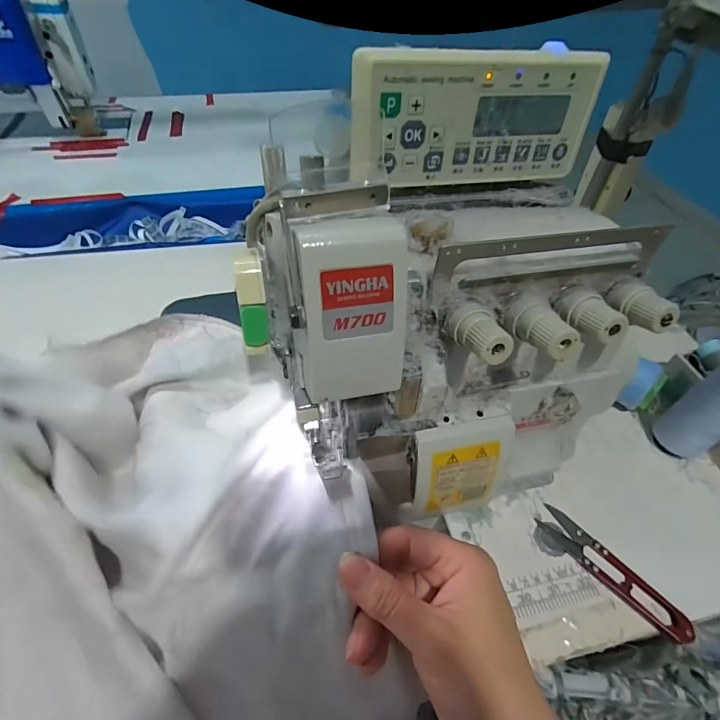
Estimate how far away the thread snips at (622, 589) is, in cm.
32.0
